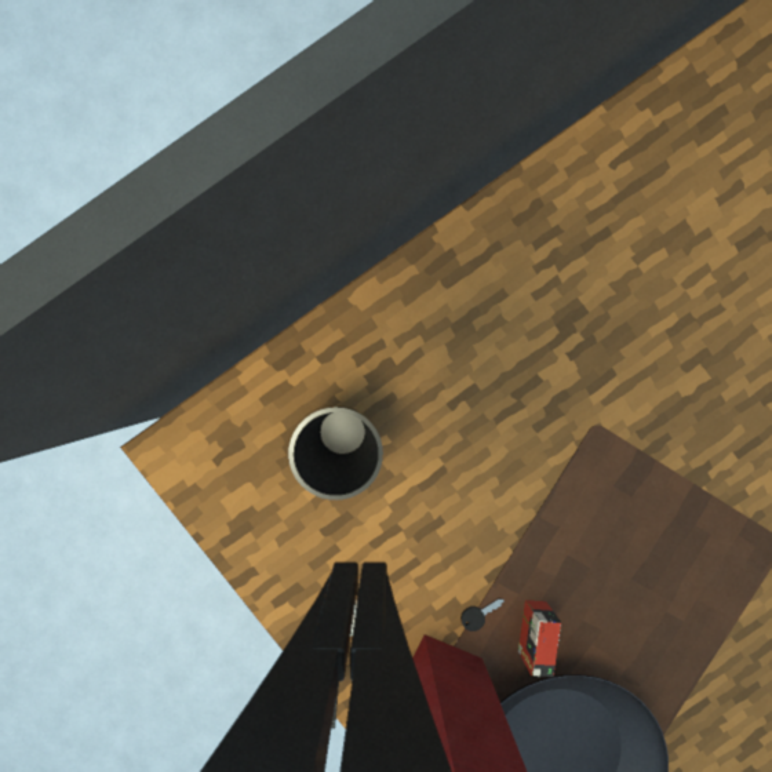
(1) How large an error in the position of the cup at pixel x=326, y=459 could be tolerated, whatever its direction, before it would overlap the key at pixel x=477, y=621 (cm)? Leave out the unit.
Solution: 18.4
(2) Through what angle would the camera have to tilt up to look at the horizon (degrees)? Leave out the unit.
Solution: 85
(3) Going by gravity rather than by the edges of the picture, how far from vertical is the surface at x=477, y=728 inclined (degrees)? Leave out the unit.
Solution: 0
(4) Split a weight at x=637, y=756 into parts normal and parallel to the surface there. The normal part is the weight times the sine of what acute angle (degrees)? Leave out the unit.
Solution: 63
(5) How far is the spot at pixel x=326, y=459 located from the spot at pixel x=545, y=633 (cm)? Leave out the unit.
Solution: 25.0
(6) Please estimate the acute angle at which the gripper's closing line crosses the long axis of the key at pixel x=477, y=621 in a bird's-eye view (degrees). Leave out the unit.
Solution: 49
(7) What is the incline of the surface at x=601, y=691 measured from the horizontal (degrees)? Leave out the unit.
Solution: 28
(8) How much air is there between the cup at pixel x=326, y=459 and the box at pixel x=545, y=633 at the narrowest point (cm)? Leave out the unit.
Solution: 21.3
